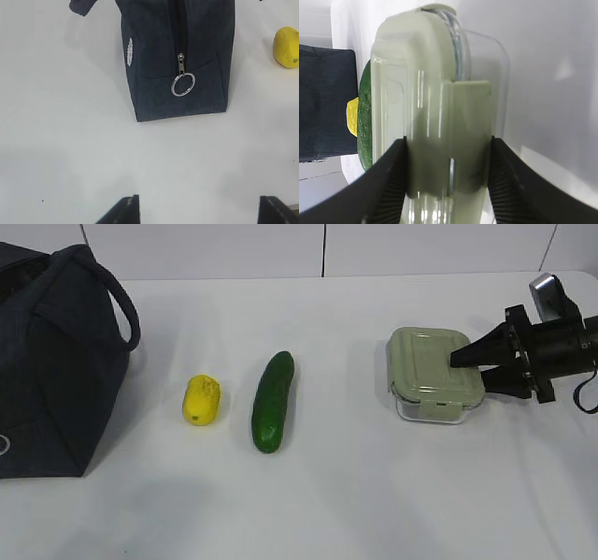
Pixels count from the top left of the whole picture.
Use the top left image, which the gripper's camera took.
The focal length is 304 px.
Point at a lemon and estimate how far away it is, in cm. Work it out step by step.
Pixel: (290, 47)
Edge pixels: (291, 27), (291, 68)
Size in pixels = 68 − 27 = 41 px
True size ≈ 6.5 cm
Depth = focal length × true size ÷ size in pixels = 304 × 6.5 ÷ 41 = 48.2 cm
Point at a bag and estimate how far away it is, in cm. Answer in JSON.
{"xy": [174, 55], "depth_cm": 36.1}
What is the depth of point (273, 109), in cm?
44.4
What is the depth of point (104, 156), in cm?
40.5
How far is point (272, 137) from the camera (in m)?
0.417
